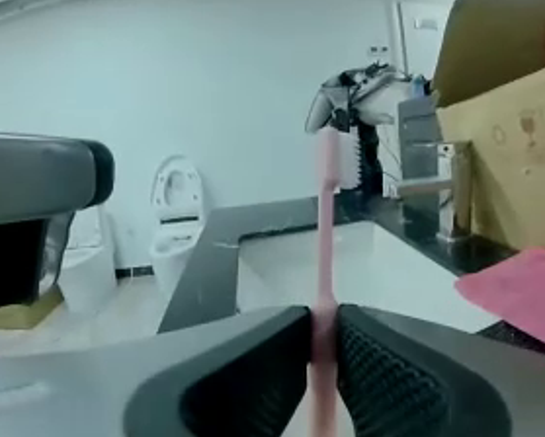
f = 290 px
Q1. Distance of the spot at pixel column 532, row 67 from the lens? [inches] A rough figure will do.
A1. Depth: 18 inches.

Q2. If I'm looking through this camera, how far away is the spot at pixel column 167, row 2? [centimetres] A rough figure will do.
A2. About 208 centimetres from the camera.

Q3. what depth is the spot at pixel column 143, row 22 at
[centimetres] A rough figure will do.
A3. It's roughly 212 centimetres from the lens.

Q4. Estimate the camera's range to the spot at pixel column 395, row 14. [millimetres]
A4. I'd say 2165 millimetres.

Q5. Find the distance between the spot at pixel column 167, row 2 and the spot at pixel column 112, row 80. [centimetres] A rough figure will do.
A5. roughly 80 centimetres

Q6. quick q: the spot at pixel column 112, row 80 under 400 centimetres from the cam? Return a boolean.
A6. true

